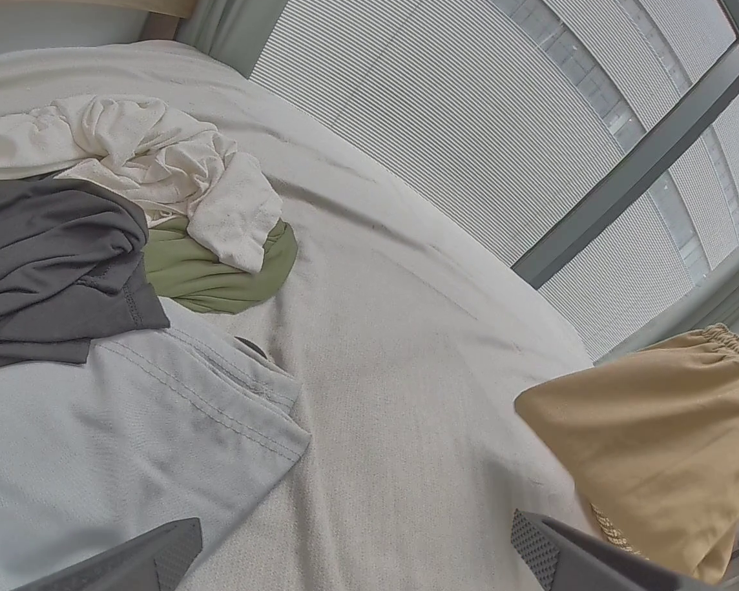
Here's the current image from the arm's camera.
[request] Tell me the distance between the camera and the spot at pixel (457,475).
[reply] 11.5 in.
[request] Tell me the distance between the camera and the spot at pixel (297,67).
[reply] 39.5 in.
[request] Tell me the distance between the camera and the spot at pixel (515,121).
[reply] 44.6 in.
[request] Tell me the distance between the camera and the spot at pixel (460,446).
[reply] 12.8 in.
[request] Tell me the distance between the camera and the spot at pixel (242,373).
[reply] 8.3 in.
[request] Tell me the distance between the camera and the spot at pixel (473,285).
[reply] 28.9 in.
